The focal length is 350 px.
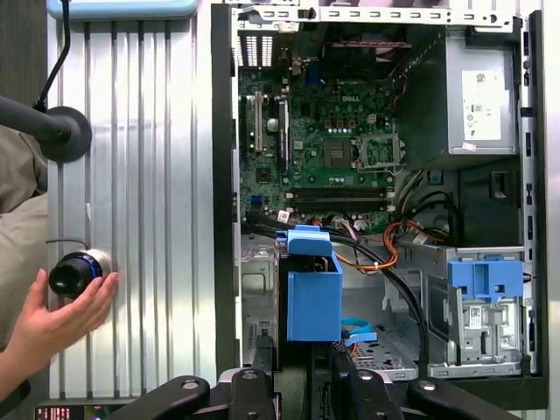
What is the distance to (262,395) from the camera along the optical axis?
9.7 centimetres

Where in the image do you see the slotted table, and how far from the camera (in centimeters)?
[149, 175], 52.0 centimeters

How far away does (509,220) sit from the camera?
41.9 centimetres

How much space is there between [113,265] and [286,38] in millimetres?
402

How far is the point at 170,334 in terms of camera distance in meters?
0.522

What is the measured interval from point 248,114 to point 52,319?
15.17 inches

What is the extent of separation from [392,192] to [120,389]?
0.501 meters

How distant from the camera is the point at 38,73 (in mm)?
1382

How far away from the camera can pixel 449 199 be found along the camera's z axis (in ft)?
1.746

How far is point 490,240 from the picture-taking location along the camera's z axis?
1.515 feet

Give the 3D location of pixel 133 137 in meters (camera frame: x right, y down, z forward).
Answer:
(-0.222, -0.115, 0.520)

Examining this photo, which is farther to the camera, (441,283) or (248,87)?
(248,87)

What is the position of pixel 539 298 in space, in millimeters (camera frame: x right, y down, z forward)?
(286, 94, 377)

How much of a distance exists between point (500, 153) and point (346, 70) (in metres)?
0.210

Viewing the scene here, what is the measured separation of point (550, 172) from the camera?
373mm

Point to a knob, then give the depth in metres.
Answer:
(74, 273), 0.466 metres

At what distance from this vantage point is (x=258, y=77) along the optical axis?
0.514m

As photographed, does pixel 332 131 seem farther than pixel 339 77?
Yes

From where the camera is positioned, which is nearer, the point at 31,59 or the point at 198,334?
the point at 198,334
